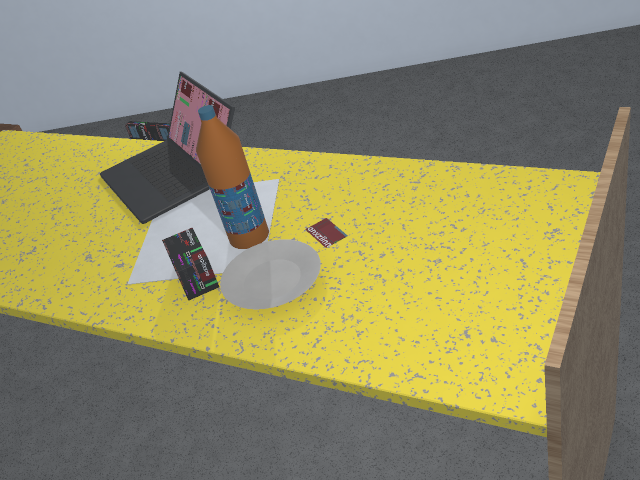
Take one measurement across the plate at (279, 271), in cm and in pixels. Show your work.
Physical size ≈ 19.9 cm
Endpoints: (221, 288), (319, 260)
Size in the image = √((319 − 221)² + (288 − 260)²) = 102 px
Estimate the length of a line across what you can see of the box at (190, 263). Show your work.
Physical size ≈ 6.5 cm
Endpoints: (175, 270), (206, 256)
Size in the image = √((206 − 175)² + (270 − 256)²) = 34 px
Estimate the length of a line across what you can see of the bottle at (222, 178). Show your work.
Physical size ≈ 8.5 cm
Endpoints: (208, 184), (248, 169)
Size in the image = √((248 − 208)² + (184 − 169)²) = 43 px
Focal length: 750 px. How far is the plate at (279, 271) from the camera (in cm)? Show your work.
Depth = focal length × physical size ÷ size in the image = 750 × 19.9 ÷ 102 = 146.3 cm
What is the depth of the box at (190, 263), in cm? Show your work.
Depth = focal length × physical size ÷ size in the image = 750 × 6.5 ÷ 34 = 143.4 cm
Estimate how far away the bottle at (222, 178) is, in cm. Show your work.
Depth = focal length × physical size ÷ size in the image = 750 × 8.5 ÷ 43 = 148.3 cm
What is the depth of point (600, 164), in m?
2.87
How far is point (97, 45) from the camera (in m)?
3.82
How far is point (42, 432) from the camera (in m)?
2.40
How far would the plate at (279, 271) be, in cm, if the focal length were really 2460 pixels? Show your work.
Depth = focal length × physical size ÷ size in the image = 2460 × 19.9 ÷ 102 = 479.9 cm
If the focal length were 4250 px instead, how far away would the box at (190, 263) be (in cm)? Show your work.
Depth = focal length × physical size ÷ size in the image = 4250 × 6.5 ÷ 34 = 812.5 cm
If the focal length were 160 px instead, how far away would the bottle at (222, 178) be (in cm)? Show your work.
Depth = focal length × physical size ÷ size in the image = 160 × 8.5 ÷ 43 = 31.6 cm
